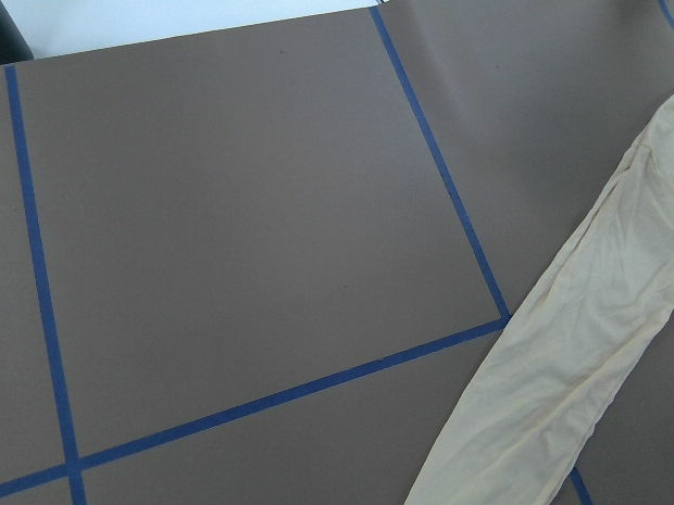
What's the depth of the point at <565, 158> in this frame?
a: 566 millimeters b: 1472 millimeters c: 913 millimeters d: 2374 millimeters
a
For this image, determine the depth of the point at <511, 287>.
a: 108 millimeters b: 302 millimeters c: 504 millimeters d: 181 millimeters
c
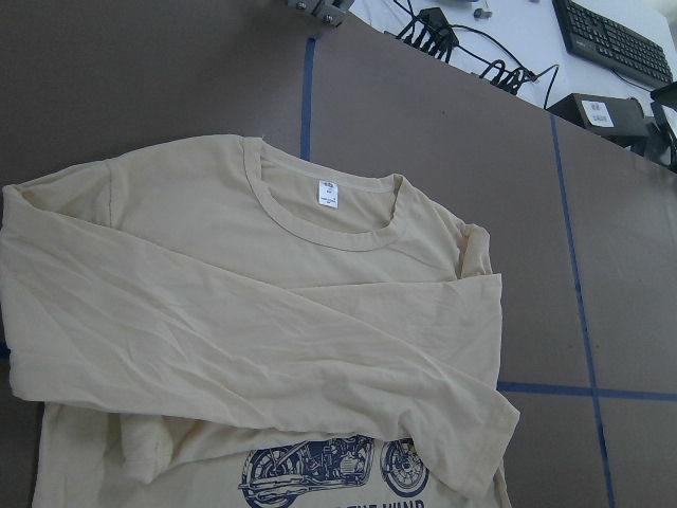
What's the depth of the point at <225, 107> in this frame?
a: 904 millimeters b: 1847 millimeters c: 442 millimeters
c
For this image, determine the depth of the point at <18, 198>.
a: 622 millimeters b: 331 millimeters
b
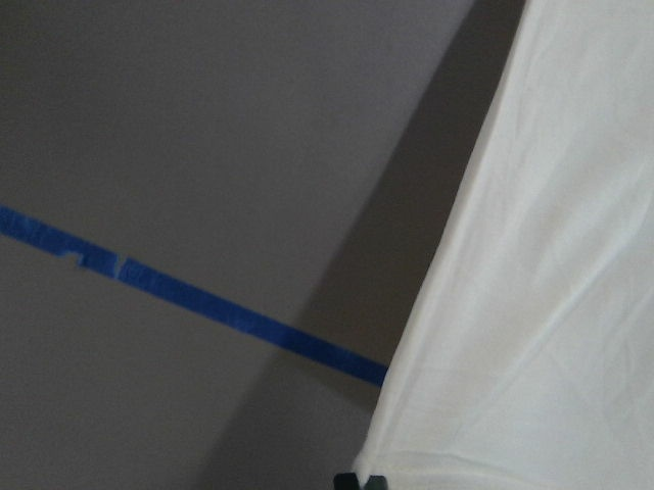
What's the depth of the point at <230, 71> in this frame?
a: 362 millimeters b: 192 millimeters
b
For this image, determine the depth of the point at <465, 47>.
a: 396 millimeters b: 1404 millimeters c: 746 millimeters d: 210 millimeters
d
